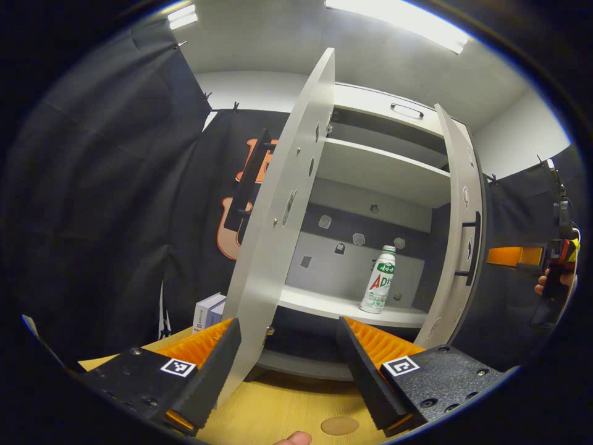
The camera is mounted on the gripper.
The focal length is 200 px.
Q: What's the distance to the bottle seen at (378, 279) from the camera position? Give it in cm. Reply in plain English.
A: In camera coordinates, the bottle seen at (378, 279) has a depth of 42.4 centimeters.
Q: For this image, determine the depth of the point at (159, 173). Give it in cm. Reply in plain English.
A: The point at (159, 173) has a depth from the camera of 61.5 centimeters.
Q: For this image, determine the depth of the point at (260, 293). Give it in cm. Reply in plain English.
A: From where the picture was taken, the point at (260, 293) is about 20.6 centimeters away.
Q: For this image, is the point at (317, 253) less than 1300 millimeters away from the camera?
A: Yes.
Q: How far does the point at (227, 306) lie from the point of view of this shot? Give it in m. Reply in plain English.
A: The camera is separated from the point at (227, 306) by 0.147 meters.
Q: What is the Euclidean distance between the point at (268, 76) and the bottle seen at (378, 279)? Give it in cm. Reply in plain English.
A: distance from the point at (268, 76) to the bottle seen at (378, 279) is roughly 183.6 centimeters
